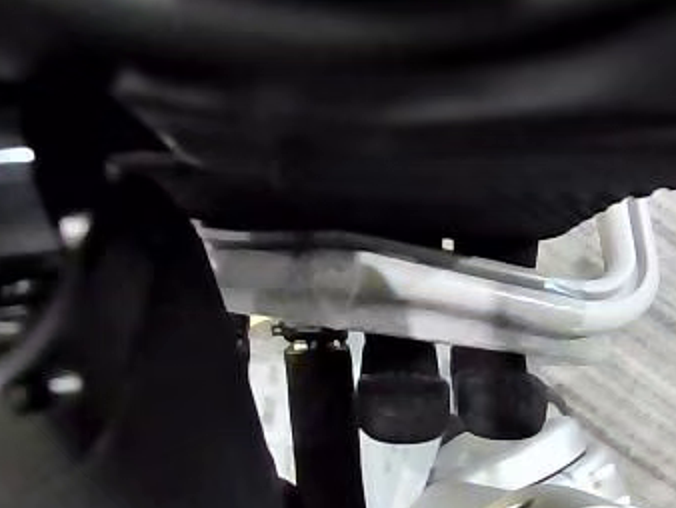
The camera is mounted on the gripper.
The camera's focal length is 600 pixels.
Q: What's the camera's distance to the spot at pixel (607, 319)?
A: 10.0 centimeters
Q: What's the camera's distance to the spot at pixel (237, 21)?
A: 4.8 centimeters
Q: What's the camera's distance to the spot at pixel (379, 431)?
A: 11.1 centimeters
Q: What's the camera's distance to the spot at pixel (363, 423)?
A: 11.2 centimeters
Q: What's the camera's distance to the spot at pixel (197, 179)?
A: 6.3 centimeters
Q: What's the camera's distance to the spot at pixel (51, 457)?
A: 4.7 centimeters
